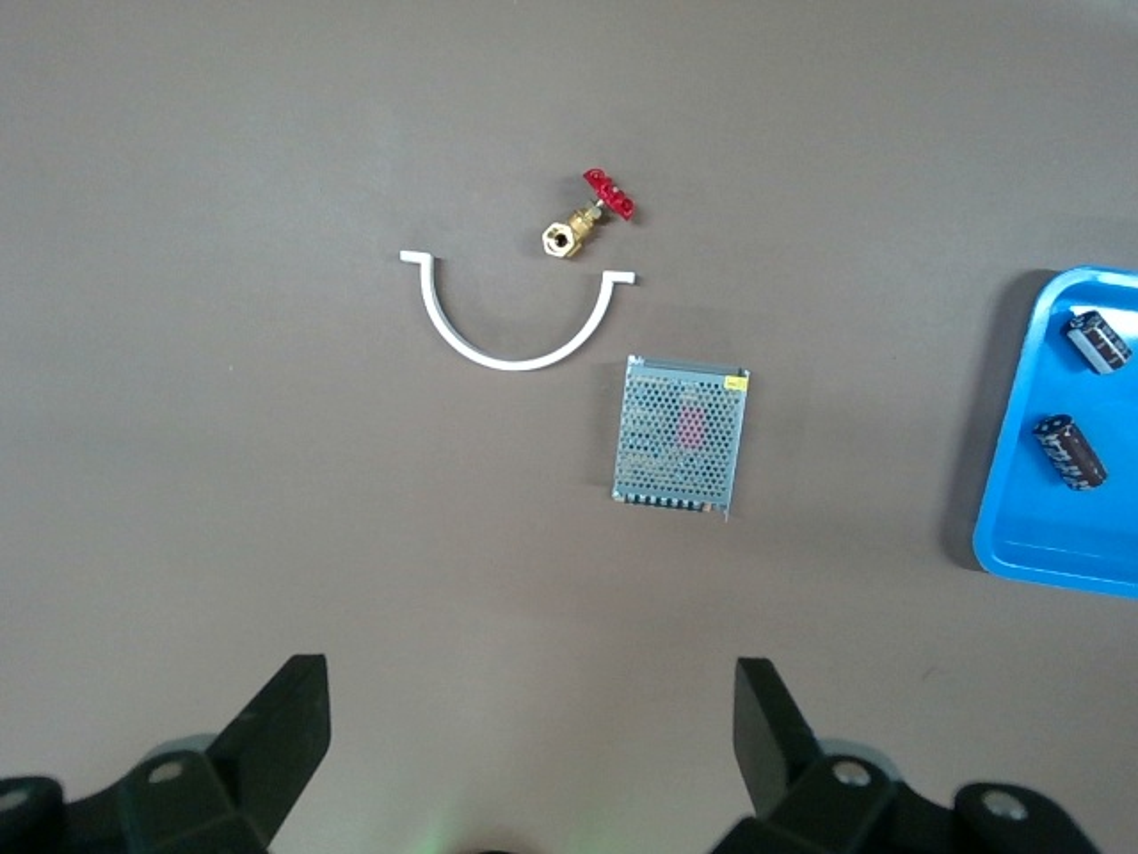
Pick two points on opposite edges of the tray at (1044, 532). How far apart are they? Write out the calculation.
Real size ≈ 25.6 cm
Edge pixels: (1055, 280), (1055, 584)
Size in pixels = 584 - 280 = 304 px
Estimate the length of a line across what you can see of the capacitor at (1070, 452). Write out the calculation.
Real size ≈ 6.9 cm
Edge pixels: (1048, 418), (1093, 488)
Size in pixels = √((1093 - 1048)² + (488 - 418)²) = 83 px
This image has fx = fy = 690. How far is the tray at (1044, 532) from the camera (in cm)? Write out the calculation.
Depth = focal length · real size / size in pixels = 690 · 25.6 / 304 = 58.1 cm
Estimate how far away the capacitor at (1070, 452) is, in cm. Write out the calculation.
Depth = focal length · real size / size in pixels = 690 · 6.9 / 83 = 57.4 cm
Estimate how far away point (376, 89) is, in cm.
57.7
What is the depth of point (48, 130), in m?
0.599
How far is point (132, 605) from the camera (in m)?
0.676
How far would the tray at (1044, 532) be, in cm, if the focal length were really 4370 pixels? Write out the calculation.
Depth = focal length · real size / size in pixels = 4370 · 25.6 / 304 = 368.0 cm
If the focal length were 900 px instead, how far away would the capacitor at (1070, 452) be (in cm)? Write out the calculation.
Depth = focal length · real size / size in pixels = 900 · 6.9 / 83 = 74.8 cm
